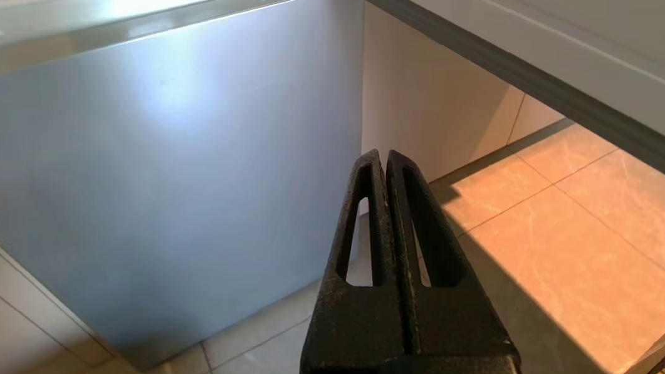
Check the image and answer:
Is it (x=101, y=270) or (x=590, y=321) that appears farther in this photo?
(x=590, y=321)

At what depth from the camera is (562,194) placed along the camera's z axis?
1.30m

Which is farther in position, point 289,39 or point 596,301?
point 596,301

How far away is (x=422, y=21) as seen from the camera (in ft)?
1.41

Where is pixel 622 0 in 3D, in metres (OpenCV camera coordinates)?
(0.191, -0.123, 0.256)

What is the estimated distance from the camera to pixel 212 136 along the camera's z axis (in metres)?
0.64

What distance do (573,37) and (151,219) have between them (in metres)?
0.64

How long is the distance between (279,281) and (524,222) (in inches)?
30.25

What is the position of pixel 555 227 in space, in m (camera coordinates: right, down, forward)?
(0.682, 0.124, 1.219)

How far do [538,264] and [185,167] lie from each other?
3.231ft

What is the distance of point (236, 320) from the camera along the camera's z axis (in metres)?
1.02

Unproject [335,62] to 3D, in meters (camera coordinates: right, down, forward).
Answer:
(0.003, -0.205, 0.668)

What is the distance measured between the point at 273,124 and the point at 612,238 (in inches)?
43.28

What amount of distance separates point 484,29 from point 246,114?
0.40m

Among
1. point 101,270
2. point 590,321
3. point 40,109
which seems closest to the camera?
point 40,109

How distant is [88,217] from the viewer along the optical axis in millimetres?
621

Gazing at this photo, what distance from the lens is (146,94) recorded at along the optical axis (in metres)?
0.55

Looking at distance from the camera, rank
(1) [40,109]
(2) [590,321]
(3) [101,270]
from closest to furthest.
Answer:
(1) [40,109]
(3) [101,270]
(2) [590,321]

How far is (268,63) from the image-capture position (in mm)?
609

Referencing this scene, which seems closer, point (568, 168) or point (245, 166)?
point (245, 166)

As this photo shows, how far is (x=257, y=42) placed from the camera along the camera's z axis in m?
0.58

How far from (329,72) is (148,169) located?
0.32 metres

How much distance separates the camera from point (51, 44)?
0.49m
